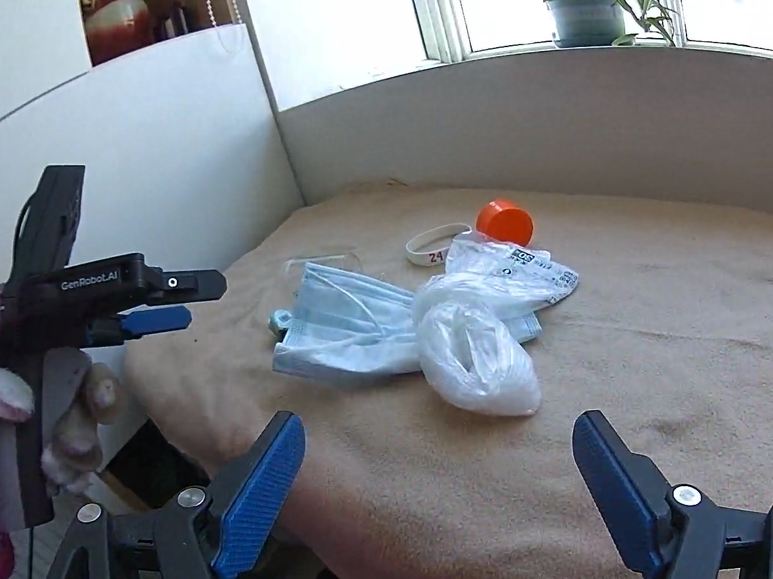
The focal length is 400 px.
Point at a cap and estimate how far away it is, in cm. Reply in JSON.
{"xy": [505, 222], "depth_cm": 32.7}
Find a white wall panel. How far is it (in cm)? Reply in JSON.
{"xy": [576, 125], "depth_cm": 41.6}
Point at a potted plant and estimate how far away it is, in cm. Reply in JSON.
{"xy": [586, 9], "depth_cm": 47.4}
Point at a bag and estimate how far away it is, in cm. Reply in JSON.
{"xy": [479, 351], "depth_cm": 20.3}
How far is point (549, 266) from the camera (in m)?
0.289
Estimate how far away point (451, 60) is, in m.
1.100
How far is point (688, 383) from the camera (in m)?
0.185
